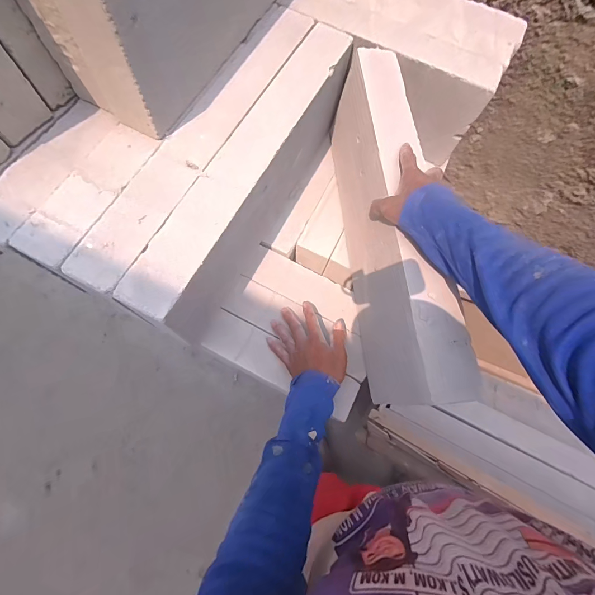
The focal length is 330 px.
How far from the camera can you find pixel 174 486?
1.245 m

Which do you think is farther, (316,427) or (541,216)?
(541,216)

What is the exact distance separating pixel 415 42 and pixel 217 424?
4.353 ft

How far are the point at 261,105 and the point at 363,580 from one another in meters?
0.581

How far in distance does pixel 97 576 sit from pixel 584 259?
184.1 cm

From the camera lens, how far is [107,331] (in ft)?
4.299

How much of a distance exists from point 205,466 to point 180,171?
3.884 feet

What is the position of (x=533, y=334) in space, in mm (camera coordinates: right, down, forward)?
(218, 33, 300)

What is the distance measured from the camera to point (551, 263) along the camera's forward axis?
0.980 ft

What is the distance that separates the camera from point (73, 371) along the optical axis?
1.274m

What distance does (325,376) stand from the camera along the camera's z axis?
49.6cm

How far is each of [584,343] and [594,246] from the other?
106.9cm

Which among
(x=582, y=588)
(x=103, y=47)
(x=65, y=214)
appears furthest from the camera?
(x=65, y=214)

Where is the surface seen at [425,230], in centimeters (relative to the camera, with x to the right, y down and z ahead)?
(16.0, -8.5, 40.3)

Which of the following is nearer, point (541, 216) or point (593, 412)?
point (593, 412)

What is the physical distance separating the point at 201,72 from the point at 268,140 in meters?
0.138

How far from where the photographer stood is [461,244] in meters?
0.363

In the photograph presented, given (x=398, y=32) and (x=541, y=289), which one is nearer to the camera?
(x=541, y=289)

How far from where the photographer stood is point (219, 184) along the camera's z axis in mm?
458

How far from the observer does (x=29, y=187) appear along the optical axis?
431 millimetres

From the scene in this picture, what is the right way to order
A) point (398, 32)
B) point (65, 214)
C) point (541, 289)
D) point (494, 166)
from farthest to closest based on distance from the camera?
1. point (494, 166)
2. point (398, 32)
3. point (65, 214)
4. point (541, 289)

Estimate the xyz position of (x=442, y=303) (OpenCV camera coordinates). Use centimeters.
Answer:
(19.2, 0.7, 43.1)

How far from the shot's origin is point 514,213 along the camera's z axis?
108.1 centimetres
